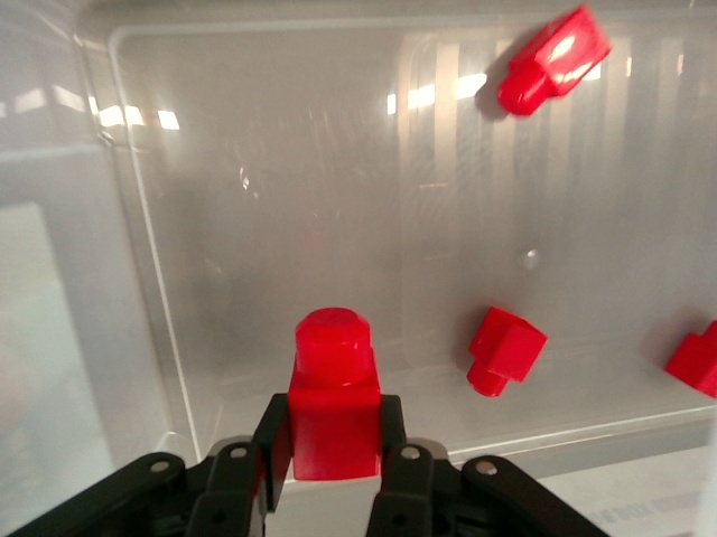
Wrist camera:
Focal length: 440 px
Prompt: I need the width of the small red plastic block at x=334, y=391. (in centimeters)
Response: ~3.1 cm

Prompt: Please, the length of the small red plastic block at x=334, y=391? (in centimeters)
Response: ~6.0 cm

